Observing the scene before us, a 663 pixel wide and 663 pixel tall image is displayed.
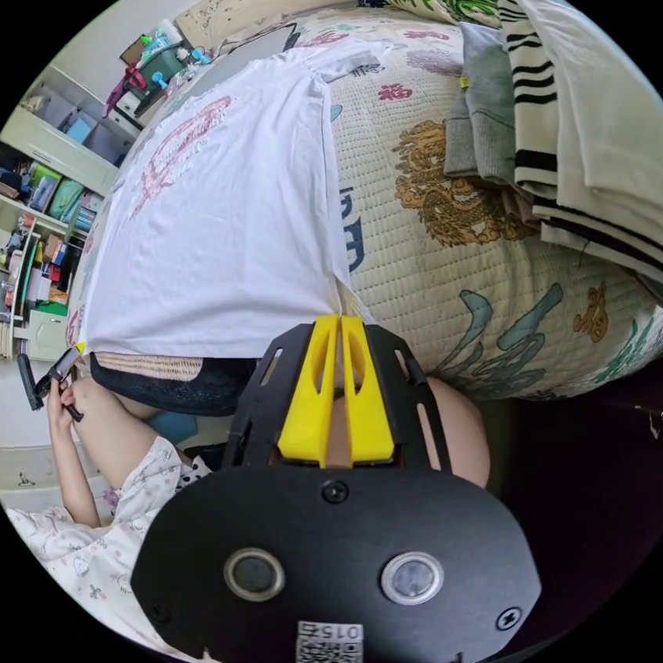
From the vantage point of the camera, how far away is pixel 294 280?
25.5 cm

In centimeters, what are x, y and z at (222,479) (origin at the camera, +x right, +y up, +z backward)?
(-3.0, -4.0, -4.7)

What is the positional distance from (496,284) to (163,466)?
0.799 meters

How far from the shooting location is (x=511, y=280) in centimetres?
19.3

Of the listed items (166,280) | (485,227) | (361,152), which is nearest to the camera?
(485,227)

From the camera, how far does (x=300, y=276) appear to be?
25.3 cm

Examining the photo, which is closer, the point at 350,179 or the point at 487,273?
the point at 487,273

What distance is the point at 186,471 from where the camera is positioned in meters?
0.456

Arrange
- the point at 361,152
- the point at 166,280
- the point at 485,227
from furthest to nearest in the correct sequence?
the point at 166,280 > the point at 361,152 > the point at 485,227

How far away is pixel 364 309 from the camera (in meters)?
0.239

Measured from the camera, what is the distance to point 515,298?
19.4 centimetres

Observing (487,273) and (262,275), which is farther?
(262,275)

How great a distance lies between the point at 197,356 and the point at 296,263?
0.663ft

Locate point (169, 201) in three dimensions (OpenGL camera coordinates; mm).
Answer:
(-345, 269, -340)

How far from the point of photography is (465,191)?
0.204 metres

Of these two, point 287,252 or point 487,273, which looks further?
point 287,252

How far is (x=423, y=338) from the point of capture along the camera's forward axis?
0.234 meters

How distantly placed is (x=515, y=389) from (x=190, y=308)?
1.626 ft

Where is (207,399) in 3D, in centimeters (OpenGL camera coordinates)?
(-19.5, -10.6, -30.5)

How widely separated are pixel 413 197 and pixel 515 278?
0.508ft

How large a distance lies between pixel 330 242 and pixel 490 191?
0.214m

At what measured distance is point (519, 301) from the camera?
0.193 meters

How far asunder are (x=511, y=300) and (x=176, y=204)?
1.876ft
